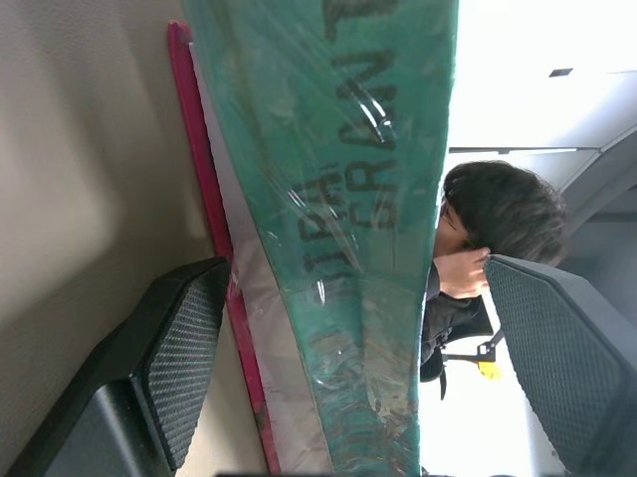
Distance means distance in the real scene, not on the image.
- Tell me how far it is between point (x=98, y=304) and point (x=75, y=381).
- That's roughly 1.5 centimeters.
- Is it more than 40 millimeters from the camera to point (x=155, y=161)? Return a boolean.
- true
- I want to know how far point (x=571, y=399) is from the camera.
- About 6.8 centimeters.
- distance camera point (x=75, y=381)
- I'd say 6.2 centimeters.
